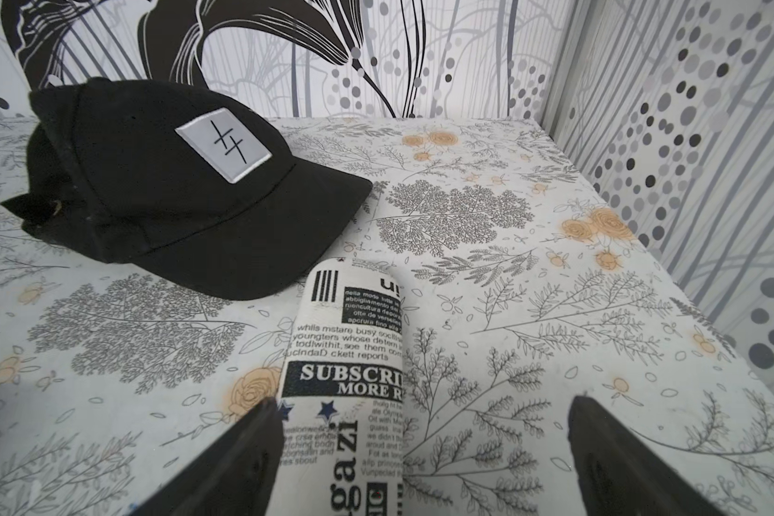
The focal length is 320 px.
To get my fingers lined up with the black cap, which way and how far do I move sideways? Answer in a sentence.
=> The lateral shift required before the jaws line up with the black cap is 17.0 centimetres left.
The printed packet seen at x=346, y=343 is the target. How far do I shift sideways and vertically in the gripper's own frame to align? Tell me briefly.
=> It's 4.2 centimetres left and 3.0 centimetres down.
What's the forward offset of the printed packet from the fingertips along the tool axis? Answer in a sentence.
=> Counting only the direction the gripper points, the printed packet is ahead of the jaw tips by 5.8 centimetres.
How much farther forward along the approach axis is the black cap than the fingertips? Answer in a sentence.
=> The axial distance from the jaws to the black cap is 13.7 centimetres.
